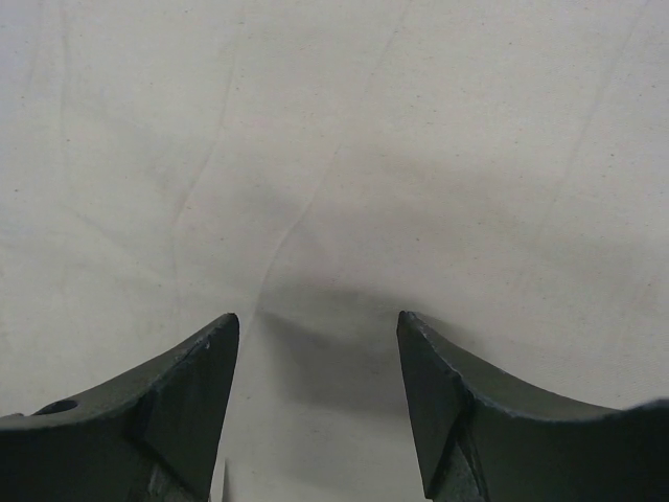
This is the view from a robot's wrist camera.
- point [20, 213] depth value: 19.5 centimetres
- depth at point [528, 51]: 14.5 centimetres
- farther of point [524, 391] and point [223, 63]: Point [223, 63]
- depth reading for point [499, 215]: 15.0 centimetres
